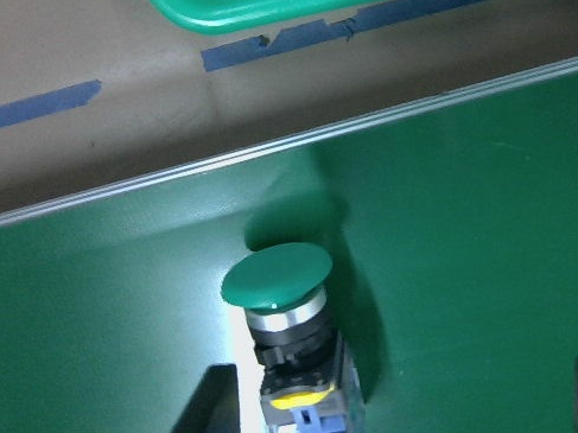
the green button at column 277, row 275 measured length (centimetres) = 3.8
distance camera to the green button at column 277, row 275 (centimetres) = 18.4
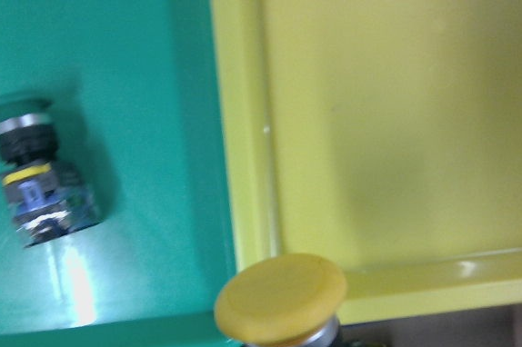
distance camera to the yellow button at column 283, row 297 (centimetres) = 13.0
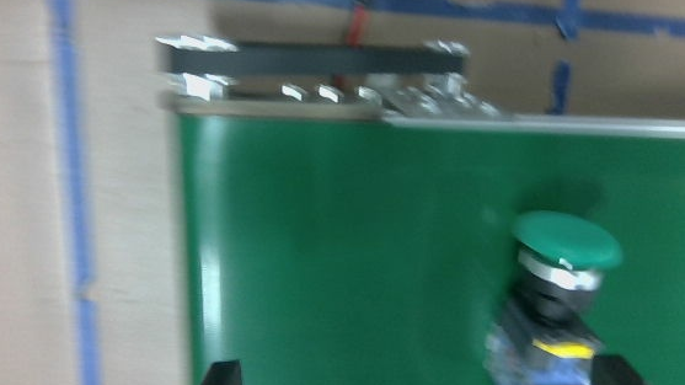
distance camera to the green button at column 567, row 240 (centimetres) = 22.7
